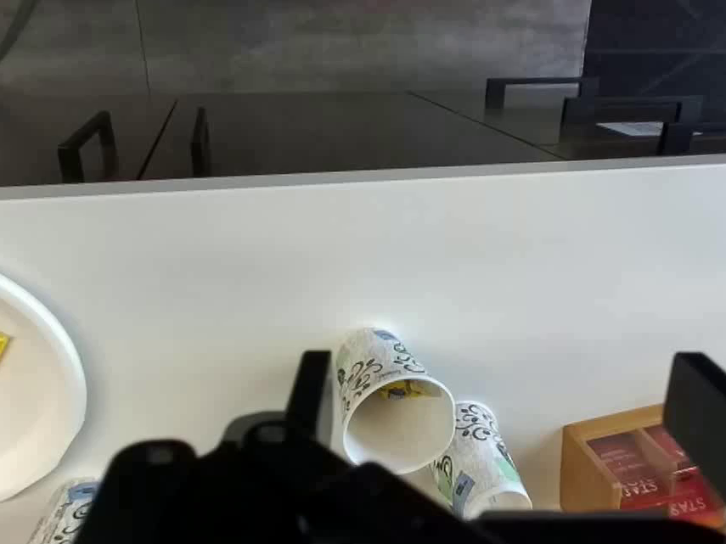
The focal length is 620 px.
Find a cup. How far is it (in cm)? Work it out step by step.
Position in the image: (476, 476)
Endpoints: (434, 480), (507, 450)
Size in pixels = √((507 - 434)² + (480 - 450)²) = 79 px
Real size ≈ 7.1 cm
Distance from the camera = focal length · real size / size in pixels = 620 · 7.1 / 79 = 55.7 cm
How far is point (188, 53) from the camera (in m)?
1.172
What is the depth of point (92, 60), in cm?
113.4
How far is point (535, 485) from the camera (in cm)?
67.6
